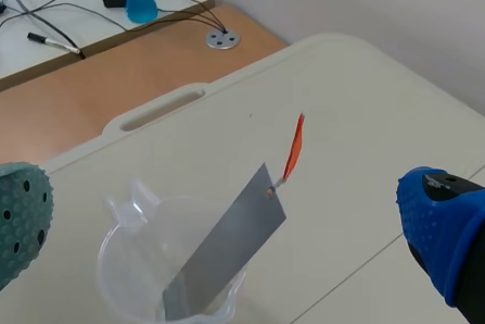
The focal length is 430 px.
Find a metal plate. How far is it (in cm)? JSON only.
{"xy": [218, 40], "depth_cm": 92.3}
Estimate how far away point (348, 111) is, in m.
0.471
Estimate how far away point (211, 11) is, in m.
1.007
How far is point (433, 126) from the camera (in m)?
0.457
